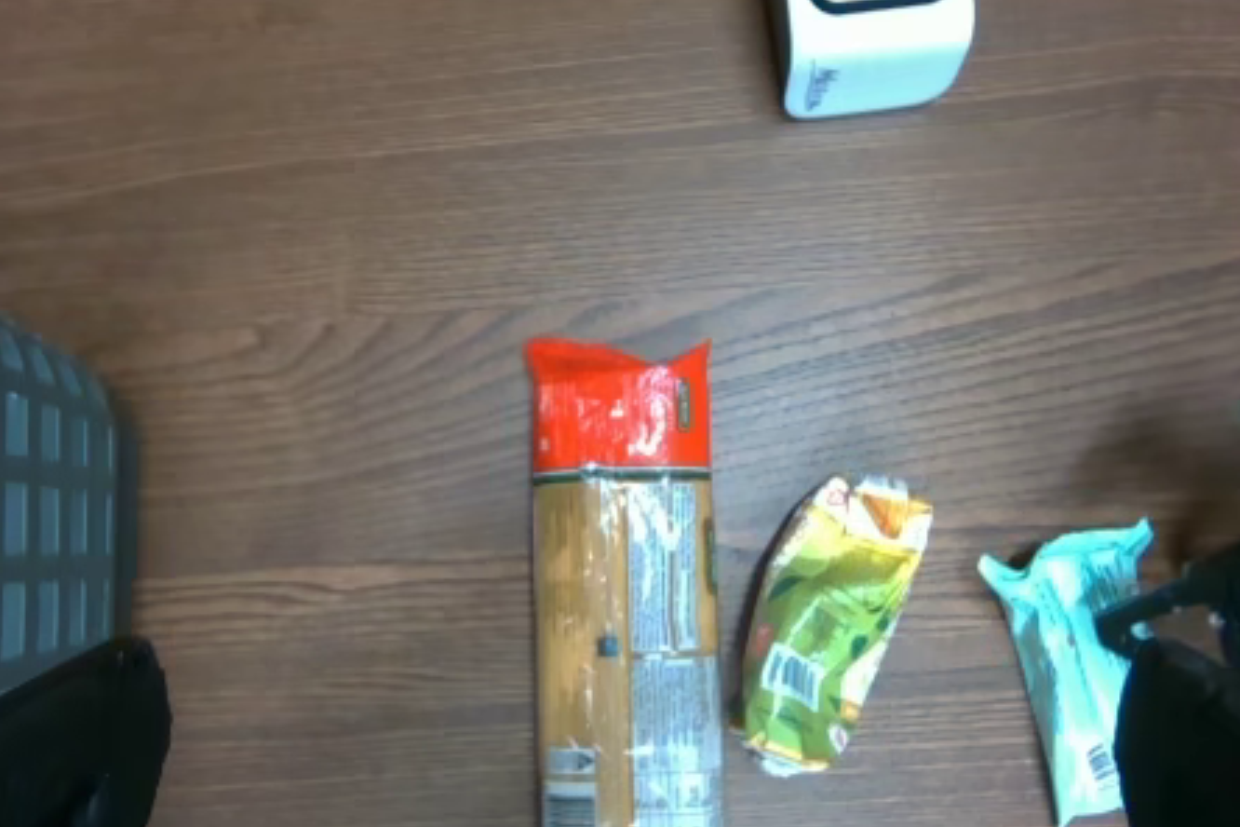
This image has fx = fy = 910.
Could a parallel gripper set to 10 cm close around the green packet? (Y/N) Y
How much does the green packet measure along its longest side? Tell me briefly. My estimate is 13.4 cm.
